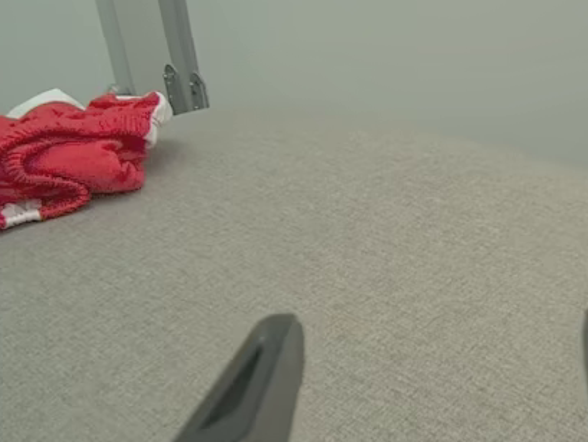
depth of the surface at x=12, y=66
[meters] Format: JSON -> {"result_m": 1.092}
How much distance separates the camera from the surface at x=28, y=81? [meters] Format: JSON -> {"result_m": 1.106}
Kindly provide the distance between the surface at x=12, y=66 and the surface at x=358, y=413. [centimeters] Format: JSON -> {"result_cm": 95.8}
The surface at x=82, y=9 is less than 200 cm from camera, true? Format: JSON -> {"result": true}
